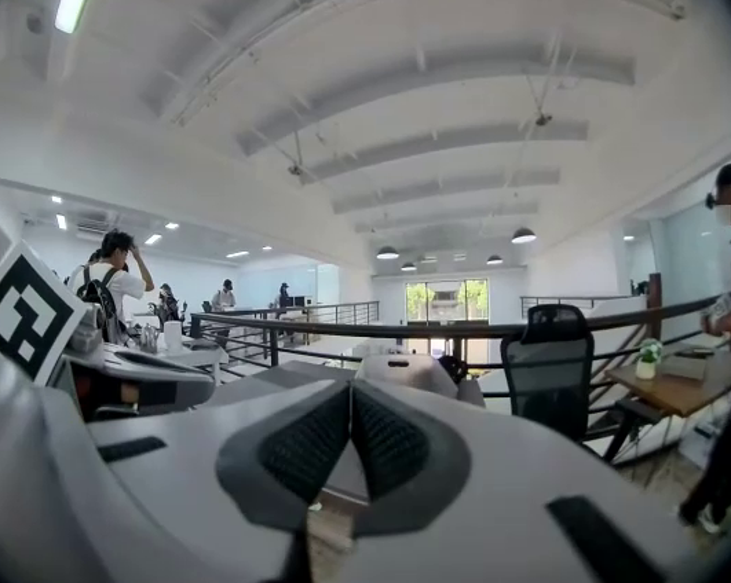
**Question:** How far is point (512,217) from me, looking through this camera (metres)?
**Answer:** ~4.94 m

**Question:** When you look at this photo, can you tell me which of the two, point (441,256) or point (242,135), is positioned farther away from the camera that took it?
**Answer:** point (441,256)

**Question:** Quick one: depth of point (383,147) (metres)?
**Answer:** ~3.12 m

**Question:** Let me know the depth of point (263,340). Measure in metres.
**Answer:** ~3.30 m

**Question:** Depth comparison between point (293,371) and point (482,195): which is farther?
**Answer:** point (482,195)

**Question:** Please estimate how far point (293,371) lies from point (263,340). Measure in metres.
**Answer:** ~2.50 m

